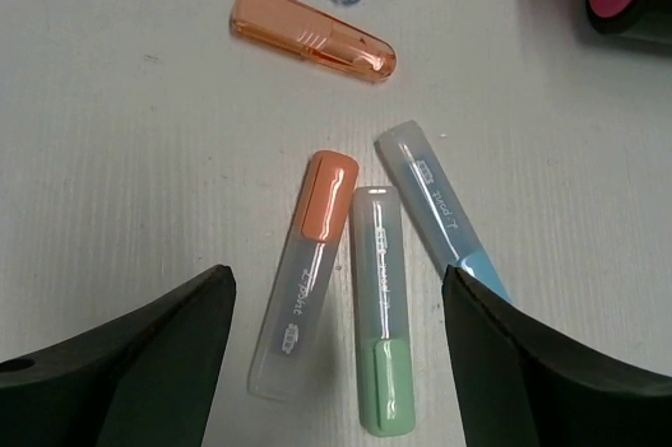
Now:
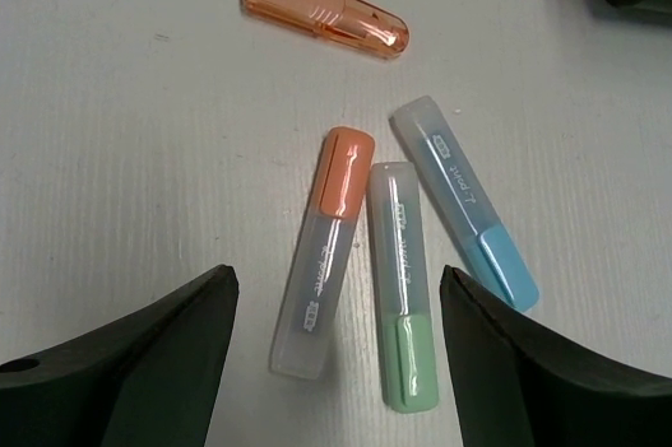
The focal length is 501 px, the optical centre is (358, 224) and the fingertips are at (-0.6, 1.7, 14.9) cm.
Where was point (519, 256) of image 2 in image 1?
[500, 282]
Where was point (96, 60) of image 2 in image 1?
[85, 80]
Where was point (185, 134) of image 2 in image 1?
[171, 154]
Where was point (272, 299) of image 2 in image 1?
[252, 321]
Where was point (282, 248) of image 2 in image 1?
[265, 269]
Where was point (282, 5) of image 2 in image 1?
[270, 29]
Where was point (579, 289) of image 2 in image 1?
[561, 315]
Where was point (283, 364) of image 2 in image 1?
[261, 386]
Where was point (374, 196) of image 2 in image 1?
[356, 219]
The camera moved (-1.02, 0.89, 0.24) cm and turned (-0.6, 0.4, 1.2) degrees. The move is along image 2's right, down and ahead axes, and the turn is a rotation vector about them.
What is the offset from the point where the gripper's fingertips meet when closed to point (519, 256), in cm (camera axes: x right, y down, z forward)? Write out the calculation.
Match in image 1: (500, 282)
Lens distortion: small
Without the rotation = (500, 282) rotated by (0.6, -0.4, -1.2) degrees = (497, 274)
Shift in x = 497 - 519 = -22 px
Pixels from centre = 497 - 358 = 139 px
Depth = (focal length * move right - pixels from centre * move ahead) / shift = (501 * (-1.02) - 139 * 0.24) / (-22) = (-511.02 - 33.36) / (-22) = -544.38 / (-22) = 24.7 cm
Right of the camera = (x - centre x) * depth / focal length = (519 - 358) * 24.7 / 501 = 7.9 cm
Down from the camera = (y - centre y) * depth / focal length = (256 - 224) * 24.7 / 501 = 1.6 cm
Offset = (right, down, depth) - fingertips = (7.9, 1.6, 24.7) - (-0.6, 1.7, 14.9) = (8.5, -0.1, 9.8) cm
Is that point where the fingertips would close? no
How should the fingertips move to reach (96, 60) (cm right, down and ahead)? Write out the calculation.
Match in image 1: (85, 80)
Lens distortion: small
Without the rotation = (85, 80) rotated by (0.6, -0.4, -1.2) degrees = (77, 80)
Shift in y = 80 - 60 = 20 px
Pixels from centre = 80 - 224 = -144 px
Depth = (focal length * move down - pixels from centre * move ahead) / shift = (501 * 0.89 - (-144) * 0.24) / 20 = (445.89 - (-34.56)) / 20 = 480.45 / 20 = 24.0 cm
Right of the camera ~ -12.7 cm
Down from the camera ~ -8.0 cm
Offset = (right, down, depth) - fingertips = (-12.7, -8.0, 24.0) - (-0.6, 1.7, 14.9) = (-12.1, -9.7, 9.1) cm
Is that point where the fingertips would close? no
